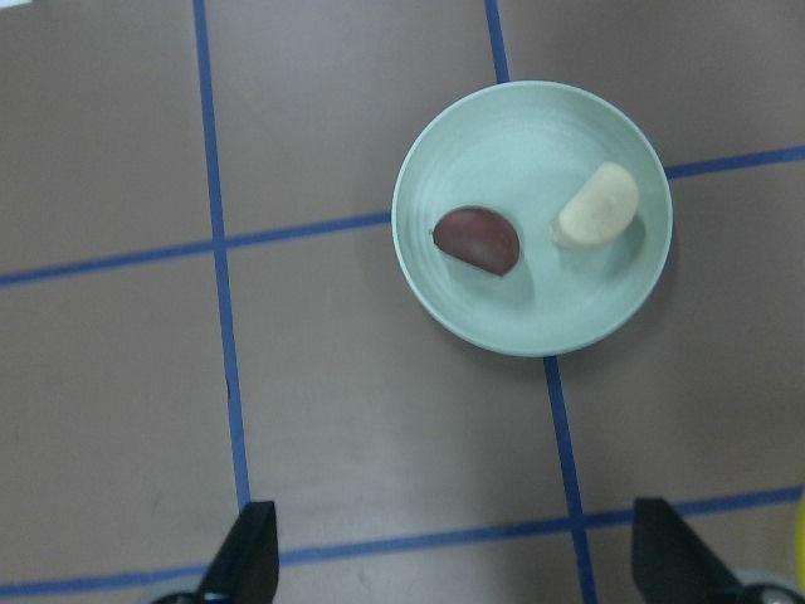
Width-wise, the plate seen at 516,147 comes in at 19.9 cm.
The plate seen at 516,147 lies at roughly 44.8 cm from the camera.
